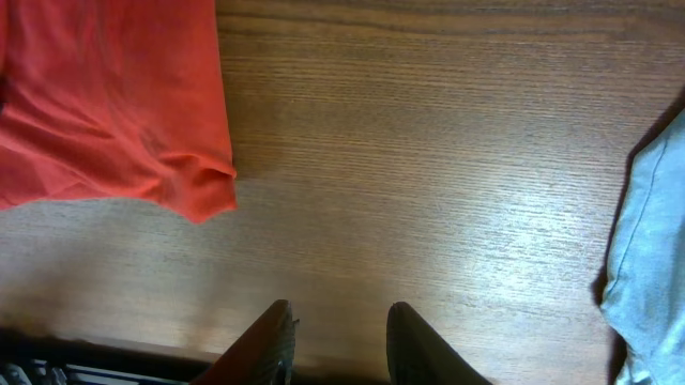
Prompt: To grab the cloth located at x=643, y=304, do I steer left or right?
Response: Right.

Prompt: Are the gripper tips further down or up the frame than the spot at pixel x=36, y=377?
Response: Up.

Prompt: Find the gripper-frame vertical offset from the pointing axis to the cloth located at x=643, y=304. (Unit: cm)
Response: Down by 9.3 centimeters.

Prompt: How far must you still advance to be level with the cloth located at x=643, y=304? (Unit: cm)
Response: 10.8 centimeters.

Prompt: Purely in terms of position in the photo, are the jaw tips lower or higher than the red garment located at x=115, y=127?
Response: Lower.

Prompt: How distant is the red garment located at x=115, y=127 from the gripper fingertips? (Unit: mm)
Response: 213 millimeters.

